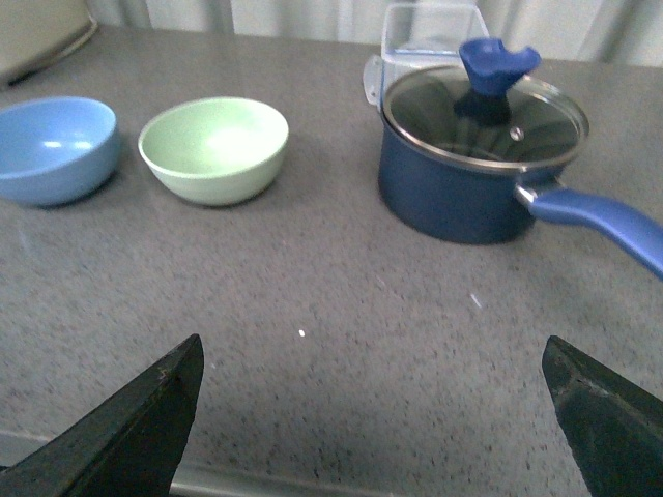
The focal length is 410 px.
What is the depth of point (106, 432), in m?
0.07
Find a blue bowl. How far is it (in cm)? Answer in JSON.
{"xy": [58, 140], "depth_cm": 42.7}
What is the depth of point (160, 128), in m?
0.39
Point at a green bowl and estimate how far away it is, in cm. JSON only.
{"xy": [214, 150], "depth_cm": 43.1}
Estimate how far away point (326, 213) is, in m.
0.39
